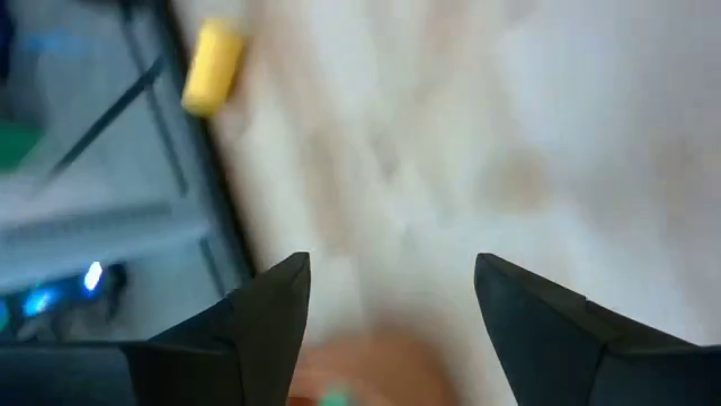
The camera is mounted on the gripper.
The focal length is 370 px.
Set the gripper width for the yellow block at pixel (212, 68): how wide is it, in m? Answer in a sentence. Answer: The width of the yellow block at pixel (212, 68) is 0.031 m.
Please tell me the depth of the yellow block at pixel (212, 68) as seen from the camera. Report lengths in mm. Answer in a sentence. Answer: The distance between the lens and the yellow block at pixel (212, 68) is 268 mm.
